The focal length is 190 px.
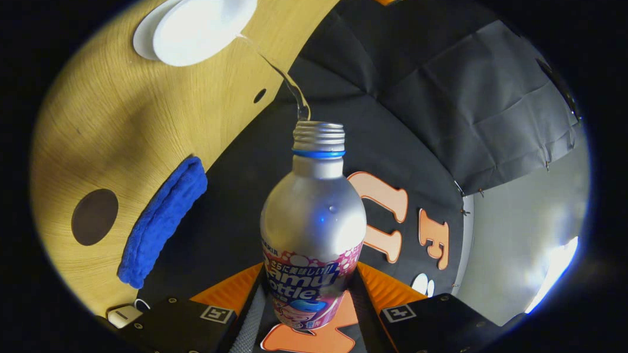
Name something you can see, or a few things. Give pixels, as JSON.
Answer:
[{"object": "water bottle", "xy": [313, 228]}]

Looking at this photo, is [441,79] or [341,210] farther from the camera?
[441,79]

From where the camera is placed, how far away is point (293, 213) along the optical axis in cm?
8.9

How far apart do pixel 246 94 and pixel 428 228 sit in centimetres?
87.4

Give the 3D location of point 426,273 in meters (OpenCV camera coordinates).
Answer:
(0.481, 0.458, 0.602)

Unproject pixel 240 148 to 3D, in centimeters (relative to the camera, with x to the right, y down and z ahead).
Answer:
(-21.1, -9.1, 51.1)

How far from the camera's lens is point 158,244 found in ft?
0.94

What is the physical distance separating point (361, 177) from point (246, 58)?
1.685 feet

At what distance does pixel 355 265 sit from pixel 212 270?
1.337 ft

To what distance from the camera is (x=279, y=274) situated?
0.10m

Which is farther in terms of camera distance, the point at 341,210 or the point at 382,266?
the point at 382,266

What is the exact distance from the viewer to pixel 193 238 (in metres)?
0.37

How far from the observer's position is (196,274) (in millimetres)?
332

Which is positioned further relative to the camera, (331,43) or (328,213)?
(331,43)

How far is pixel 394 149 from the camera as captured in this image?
2.422ft

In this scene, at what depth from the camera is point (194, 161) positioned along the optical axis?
321 millimetres

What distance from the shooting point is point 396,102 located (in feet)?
2.51

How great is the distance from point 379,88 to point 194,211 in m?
0.88
